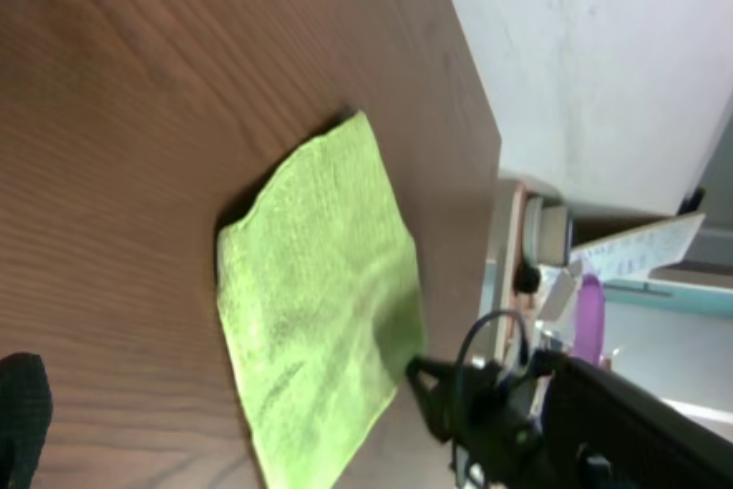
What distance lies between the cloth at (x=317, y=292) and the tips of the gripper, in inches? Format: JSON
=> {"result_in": 12.9}
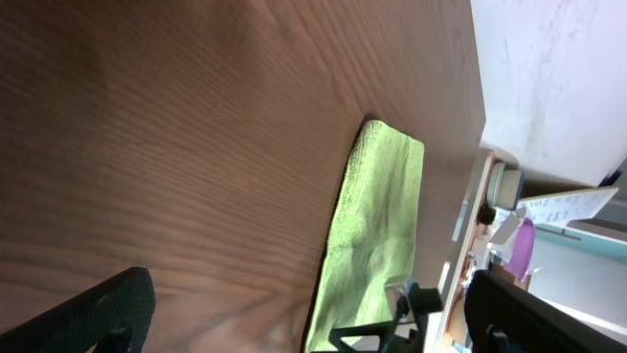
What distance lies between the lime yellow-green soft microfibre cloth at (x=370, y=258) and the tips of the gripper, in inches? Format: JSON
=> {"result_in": 14.8}
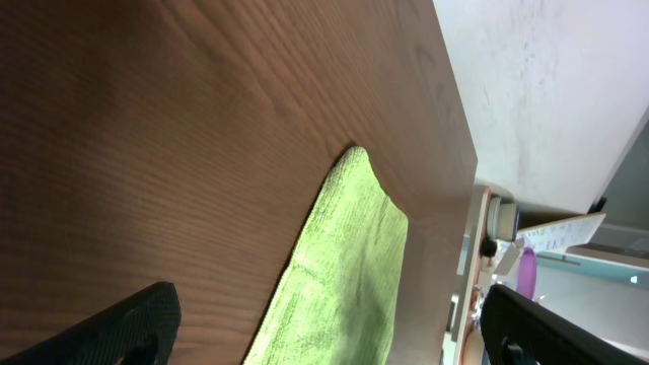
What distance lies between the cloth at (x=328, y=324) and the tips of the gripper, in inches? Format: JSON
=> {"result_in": 12.0}
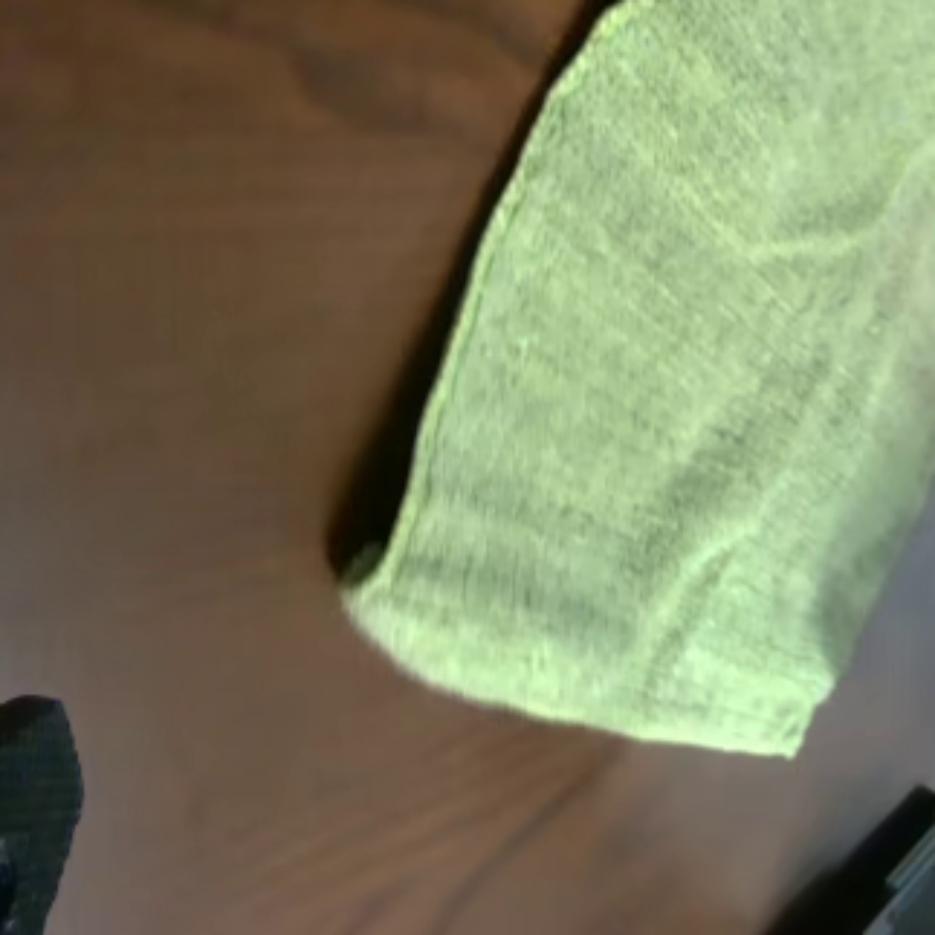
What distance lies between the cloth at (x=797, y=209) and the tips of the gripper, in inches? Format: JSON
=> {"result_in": 8.0}
